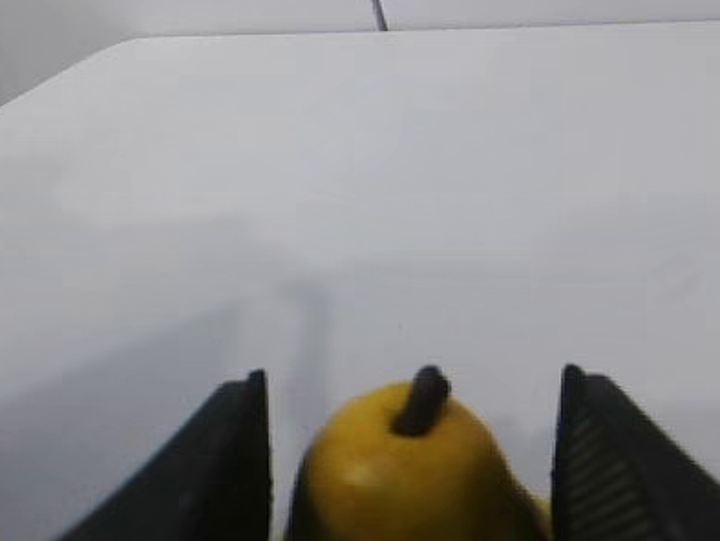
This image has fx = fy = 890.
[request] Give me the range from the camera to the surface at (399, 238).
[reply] Roughly 32.5 centimeters.
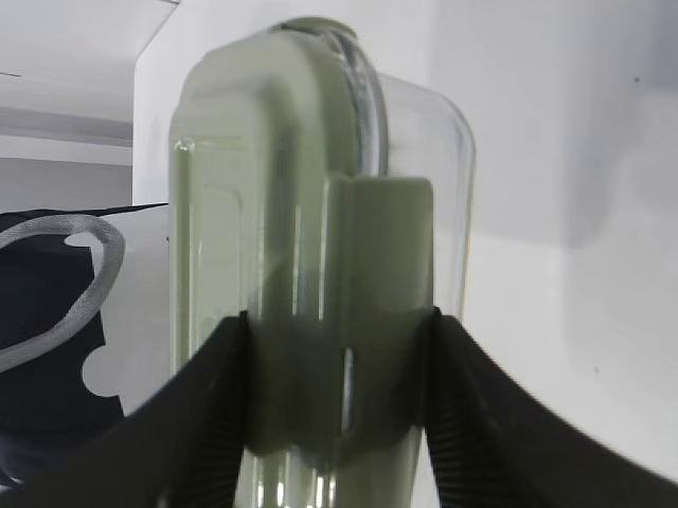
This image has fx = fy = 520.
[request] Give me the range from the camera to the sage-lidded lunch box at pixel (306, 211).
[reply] Roughly 9.7 centimeters.
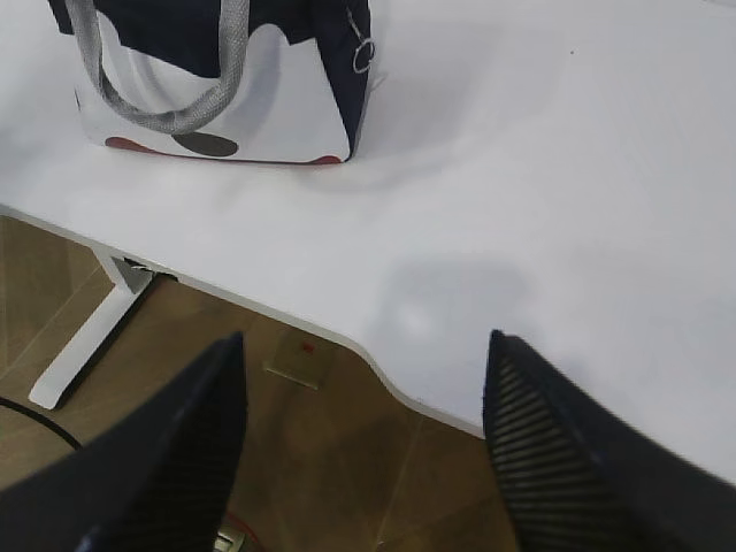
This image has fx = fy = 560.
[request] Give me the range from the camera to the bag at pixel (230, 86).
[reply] Roughly 35.3 centimeters.
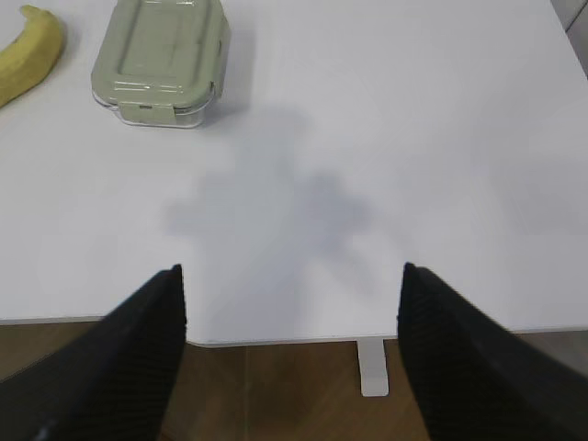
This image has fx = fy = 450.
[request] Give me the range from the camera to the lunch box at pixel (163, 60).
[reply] Roughly 38.8 centimeters.
